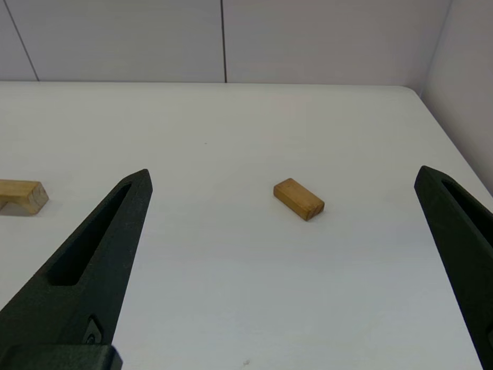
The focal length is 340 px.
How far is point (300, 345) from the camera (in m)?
0.28
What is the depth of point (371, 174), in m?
0.45
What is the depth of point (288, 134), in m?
0.54
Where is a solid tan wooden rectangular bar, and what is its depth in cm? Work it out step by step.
Location: (305, 203)
Endpoints: (279, 183), (317, 213)
Size in pixels = √((317 − 279)² + (213 − 183)²) = 48 px
Actual size ≈ 6.0 cm
Depth = focal length × actual size / size in pixels = 340 × 6.0 / 48 = 42.5 cm
